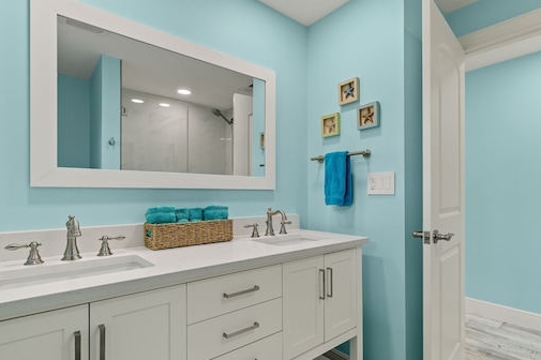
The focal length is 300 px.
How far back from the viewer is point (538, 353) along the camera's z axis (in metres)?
1.94

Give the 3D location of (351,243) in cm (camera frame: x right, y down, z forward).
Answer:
(43, 34, 152)

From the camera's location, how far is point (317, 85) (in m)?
2.13

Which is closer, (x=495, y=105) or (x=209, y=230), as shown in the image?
(x=209, y=230)

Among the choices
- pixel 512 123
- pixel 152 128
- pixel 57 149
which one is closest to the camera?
pixel 57 149

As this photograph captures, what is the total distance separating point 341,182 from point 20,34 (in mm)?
1623

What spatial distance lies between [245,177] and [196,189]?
1.05 feet

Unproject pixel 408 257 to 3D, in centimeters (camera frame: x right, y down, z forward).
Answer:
(77, 43, 158)

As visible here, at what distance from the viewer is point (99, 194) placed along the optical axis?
1.38 m

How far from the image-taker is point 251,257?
1142mm

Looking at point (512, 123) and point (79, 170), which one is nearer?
point (79, 170)

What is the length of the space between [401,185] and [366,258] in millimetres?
493

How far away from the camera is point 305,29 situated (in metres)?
2.24

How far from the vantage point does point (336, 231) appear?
1935 mm

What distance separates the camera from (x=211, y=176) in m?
1.71

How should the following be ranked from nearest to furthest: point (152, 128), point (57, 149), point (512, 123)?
point (57, 149) → point (152, 128) → point (512, 123)

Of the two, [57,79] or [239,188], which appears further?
[239,188]

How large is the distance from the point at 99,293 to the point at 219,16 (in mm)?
1596

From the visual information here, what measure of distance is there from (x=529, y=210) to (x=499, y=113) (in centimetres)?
91

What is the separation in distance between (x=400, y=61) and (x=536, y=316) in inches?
95.1

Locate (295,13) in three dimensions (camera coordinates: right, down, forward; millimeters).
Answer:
(178, -1136, 2084)

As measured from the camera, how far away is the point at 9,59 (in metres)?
1.22

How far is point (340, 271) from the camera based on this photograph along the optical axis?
147 centimetres
